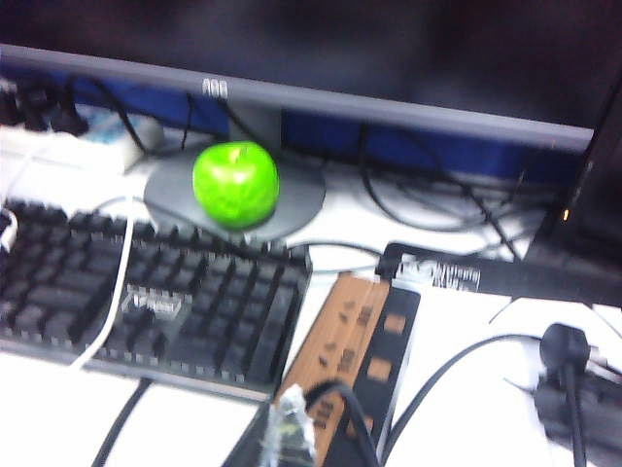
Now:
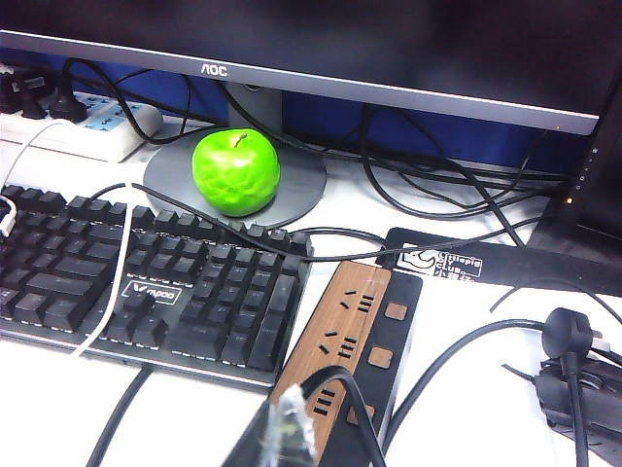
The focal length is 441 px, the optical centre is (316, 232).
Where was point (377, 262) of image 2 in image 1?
[376, 272]
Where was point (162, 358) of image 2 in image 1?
[162, 371]
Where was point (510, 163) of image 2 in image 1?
[507, 177]
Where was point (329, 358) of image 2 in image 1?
[328, 370]
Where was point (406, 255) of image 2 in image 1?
[405, 266]
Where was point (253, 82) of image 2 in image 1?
[253, 96]
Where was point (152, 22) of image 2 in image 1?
[154, 39]
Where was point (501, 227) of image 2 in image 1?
[498, 239]
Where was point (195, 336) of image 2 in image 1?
[195, 348]
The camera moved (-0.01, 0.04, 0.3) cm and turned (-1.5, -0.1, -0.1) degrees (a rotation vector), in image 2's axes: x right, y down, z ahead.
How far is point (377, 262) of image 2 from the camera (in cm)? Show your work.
Match in image 1: (376, 272)
Lens distortion: small
With the camera's turn undone = (376, 272) rotated by (1.5, 0.1, 0.1) degrees = (377, 260)
Disparity in y = 260 - 262 = -2 px, too small to triangulate
Depth by eye ~ 40.4 cm
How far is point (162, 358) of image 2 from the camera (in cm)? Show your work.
Match in image 1: (162, 371)
Lens distortion: small
With the camera's turn undone = (162, 371) rotated by (1.5, 0.1, 0.1) degrees = (164, 358)
Disparity in x = 164 - 162 = 2 px, too small to triangulate
Depth by eye ~ 29.8 cm
